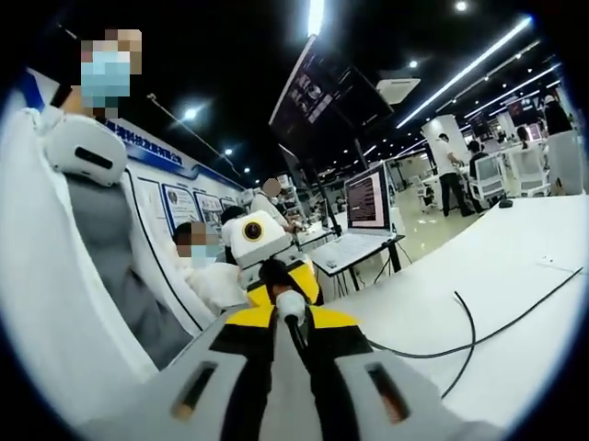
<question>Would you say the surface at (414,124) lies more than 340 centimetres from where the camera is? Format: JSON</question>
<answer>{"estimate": true}</answer>
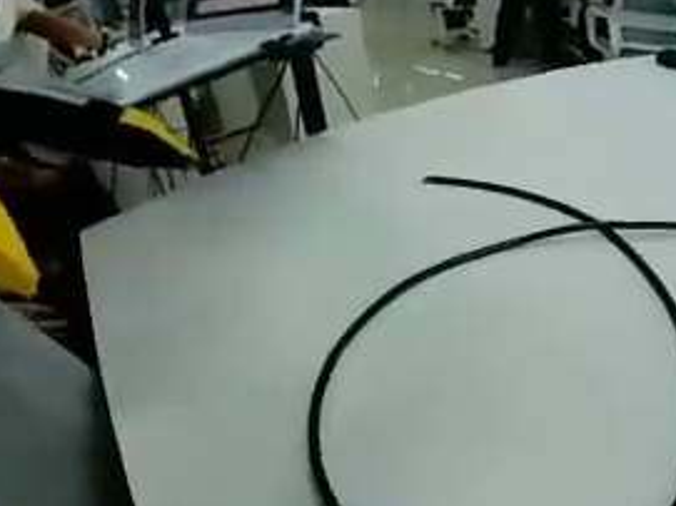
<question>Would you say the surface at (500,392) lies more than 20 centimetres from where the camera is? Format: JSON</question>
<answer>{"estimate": true}</answer>
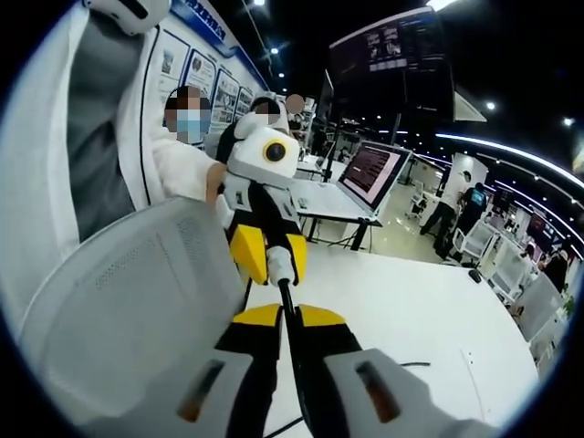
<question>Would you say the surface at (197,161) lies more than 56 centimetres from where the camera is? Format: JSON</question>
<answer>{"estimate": false}</answer>
